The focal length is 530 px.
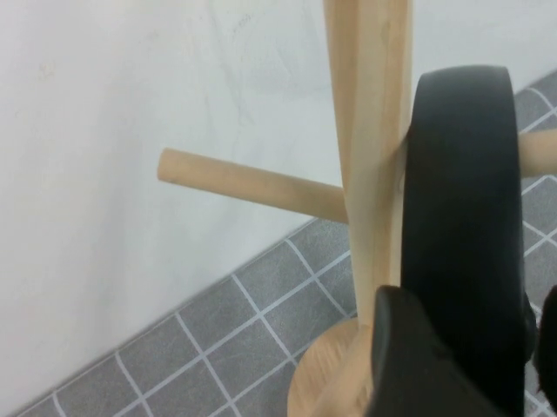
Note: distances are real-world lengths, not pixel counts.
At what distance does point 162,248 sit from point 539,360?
0.260 metres

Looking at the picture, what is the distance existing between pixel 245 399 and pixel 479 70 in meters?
0.241

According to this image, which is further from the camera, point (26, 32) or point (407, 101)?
point (26, 32)

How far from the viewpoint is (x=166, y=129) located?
0.295 metres

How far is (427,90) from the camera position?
0.468ft

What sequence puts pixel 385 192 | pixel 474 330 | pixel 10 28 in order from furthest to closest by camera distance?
pixel 10 28 → pixel 385 192 → pixel 474 330

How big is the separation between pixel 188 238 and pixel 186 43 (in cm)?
12.9

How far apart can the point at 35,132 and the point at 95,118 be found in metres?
0.029

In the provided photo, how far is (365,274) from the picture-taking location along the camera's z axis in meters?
0.177

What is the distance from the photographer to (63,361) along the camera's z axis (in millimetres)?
353

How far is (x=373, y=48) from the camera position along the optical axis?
112mm

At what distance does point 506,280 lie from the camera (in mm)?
113

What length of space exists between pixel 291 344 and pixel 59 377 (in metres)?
0.159

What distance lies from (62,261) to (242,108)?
138 millimetres

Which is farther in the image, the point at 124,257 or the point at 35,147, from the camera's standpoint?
the point at 124,257

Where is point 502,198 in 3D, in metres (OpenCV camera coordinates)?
(0.050, -0.003, 0.119)

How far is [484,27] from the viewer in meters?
0.385

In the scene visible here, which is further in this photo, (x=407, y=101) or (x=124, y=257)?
(x=124, y=257)

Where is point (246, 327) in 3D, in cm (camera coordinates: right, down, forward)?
(-2.2, 7.6, 35.2)

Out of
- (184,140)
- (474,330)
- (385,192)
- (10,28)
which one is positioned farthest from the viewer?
(184,140)

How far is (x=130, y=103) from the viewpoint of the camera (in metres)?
0.276

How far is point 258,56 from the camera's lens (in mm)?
298

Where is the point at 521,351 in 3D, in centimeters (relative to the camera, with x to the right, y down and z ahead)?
(5.0, 2.8, 11.0)
